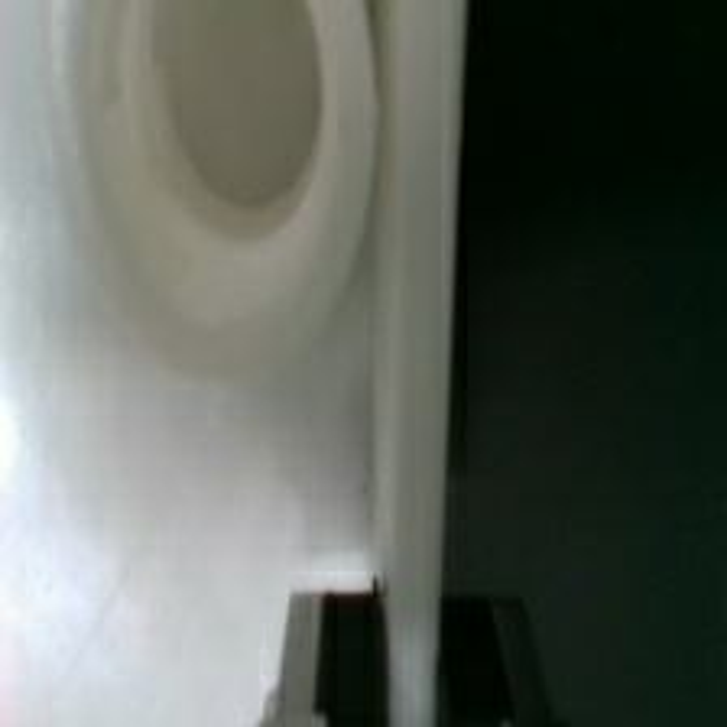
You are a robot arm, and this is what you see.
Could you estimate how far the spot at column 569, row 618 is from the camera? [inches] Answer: 4.4in.
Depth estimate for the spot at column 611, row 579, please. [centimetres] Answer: 11.1cm.
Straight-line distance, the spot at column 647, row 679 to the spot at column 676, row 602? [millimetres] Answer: 13mm.
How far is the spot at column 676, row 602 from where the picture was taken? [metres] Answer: 0.114m.
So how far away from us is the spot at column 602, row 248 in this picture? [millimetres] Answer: 95mm.
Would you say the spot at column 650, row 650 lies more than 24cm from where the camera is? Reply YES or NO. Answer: NO.
